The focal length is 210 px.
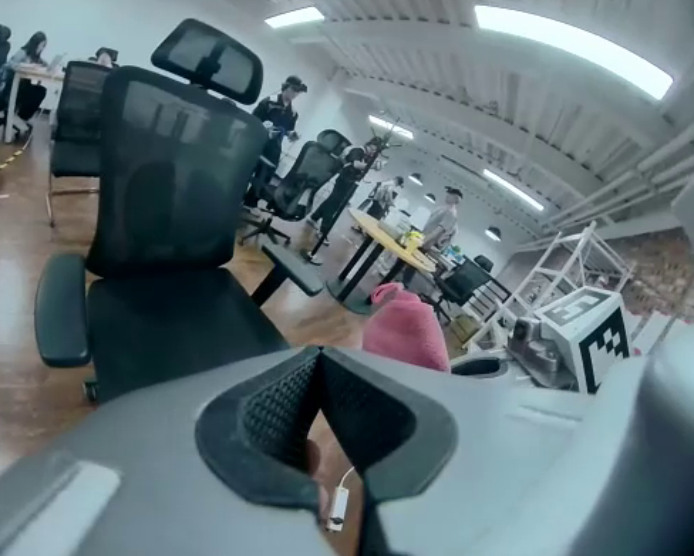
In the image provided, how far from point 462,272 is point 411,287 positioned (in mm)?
783

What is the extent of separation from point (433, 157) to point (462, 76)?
2.830 meters

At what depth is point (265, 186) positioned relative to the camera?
152.7 centimetres

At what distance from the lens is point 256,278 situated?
4.923 feet

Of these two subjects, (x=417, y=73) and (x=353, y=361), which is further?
(x=417, y=73)

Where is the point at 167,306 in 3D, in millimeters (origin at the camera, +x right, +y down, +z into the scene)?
(-462, 90, 448)

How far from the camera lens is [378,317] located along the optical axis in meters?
0.200

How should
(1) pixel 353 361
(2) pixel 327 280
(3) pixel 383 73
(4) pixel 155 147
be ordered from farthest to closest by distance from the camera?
(3) pixel 383 73, (2) pixel 327 280, (4) pixel 155 147, (1) pixel 353 361

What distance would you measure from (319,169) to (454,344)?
2600 mm

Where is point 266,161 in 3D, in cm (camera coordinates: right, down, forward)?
(-62.3, -92.3, 146.1)

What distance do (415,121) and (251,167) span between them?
4929 mm

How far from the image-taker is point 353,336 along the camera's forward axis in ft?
5.382

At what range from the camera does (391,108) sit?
375.1 centimetres

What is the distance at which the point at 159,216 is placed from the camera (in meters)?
0.412

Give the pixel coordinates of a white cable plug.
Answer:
(340, 504)

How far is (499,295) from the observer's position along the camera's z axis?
161.73 inches

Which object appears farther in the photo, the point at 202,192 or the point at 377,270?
the point at 377,270

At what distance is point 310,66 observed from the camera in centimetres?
271.2
